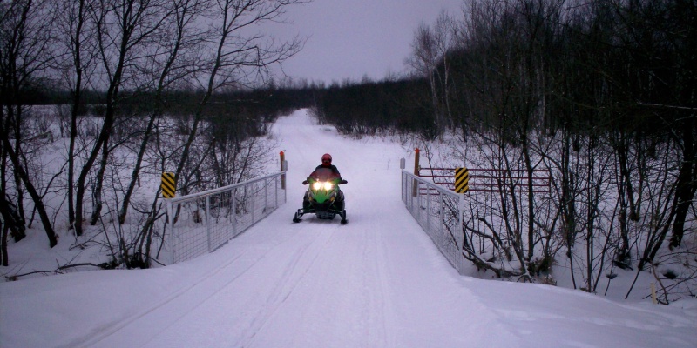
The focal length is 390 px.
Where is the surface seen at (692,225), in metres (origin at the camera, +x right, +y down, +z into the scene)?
(8.89, 1.34, 10.06)

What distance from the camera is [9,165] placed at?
11281mm

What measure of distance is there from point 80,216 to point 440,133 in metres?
24.6

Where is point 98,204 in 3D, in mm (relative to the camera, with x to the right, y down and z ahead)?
(-7025, 870, 10945)

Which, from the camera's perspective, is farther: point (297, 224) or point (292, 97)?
point (292, 97)

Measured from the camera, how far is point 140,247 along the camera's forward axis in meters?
7.29

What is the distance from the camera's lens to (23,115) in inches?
446

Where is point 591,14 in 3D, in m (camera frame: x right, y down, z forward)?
(5.11, -3.37, 8.19)

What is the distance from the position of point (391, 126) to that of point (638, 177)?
31255 millimetres

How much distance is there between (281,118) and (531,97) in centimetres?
4781

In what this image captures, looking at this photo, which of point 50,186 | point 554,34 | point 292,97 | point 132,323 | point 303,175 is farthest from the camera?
point 292,97

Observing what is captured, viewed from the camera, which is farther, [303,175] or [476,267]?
[303,175]

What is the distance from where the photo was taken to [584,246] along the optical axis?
11.5m

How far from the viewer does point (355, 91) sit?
165 ft

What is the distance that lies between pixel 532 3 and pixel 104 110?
11.5 m

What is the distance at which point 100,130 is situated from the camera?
11.6 meters

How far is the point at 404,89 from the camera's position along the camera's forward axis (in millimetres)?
43281

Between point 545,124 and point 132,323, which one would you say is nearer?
point 132,323

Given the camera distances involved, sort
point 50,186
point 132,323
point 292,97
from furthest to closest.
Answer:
point 292,97, point 50,186, point 132,323

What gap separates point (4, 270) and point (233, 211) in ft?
20.8

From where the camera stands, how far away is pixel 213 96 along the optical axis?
36.4 ft

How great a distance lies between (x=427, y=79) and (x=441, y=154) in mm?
12432

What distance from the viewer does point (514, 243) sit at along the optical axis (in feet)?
27.7
